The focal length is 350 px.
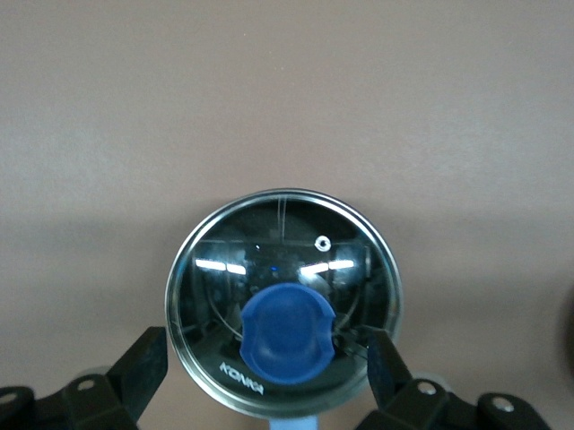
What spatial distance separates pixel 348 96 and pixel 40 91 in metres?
0.282

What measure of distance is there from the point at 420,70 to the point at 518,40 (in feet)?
0.326

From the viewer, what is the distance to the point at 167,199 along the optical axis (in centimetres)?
32.4

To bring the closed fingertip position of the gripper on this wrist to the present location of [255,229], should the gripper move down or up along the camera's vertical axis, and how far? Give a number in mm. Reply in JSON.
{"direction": "up", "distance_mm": 54}

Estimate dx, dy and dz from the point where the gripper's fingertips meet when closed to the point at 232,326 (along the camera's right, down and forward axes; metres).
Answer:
(-0.031, 0.016, 0.088)

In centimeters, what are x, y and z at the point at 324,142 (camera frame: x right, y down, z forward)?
(3.2, -7.1, 32.6)

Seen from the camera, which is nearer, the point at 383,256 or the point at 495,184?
the point at 383,256

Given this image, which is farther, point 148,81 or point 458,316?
point 458,316

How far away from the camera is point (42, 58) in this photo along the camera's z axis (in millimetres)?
312

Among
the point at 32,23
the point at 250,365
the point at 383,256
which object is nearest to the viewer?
the point at 250,365

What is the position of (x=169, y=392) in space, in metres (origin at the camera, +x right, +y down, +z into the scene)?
(-0.116, 0.169, 0.334)

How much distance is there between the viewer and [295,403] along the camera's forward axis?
25.7 cm

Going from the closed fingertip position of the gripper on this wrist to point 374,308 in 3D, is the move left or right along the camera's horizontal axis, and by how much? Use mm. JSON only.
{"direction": "right", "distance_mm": 75}

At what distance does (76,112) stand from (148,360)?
27.8 cm

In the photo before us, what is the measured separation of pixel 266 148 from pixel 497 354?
0.306m

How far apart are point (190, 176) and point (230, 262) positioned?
109 millimetres

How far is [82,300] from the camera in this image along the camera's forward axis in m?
0.326

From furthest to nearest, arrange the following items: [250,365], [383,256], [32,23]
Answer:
[32,23], [383,256], [250,365]

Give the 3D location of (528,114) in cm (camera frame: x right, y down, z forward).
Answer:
(23.0, -10.1, 33.2)

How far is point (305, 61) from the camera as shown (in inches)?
12.62

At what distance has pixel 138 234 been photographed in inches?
12.78

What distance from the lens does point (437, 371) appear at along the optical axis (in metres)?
0.344

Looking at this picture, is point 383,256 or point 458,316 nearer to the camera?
point 383,256

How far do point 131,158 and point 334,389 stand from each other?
10.46 inches

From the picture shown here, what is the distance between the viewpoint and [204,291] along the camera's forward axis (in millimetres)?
254

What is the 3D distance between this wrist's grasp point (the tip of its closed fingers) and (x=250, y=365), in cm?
4.5

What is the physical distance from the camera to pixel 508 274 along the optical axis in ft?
1.117
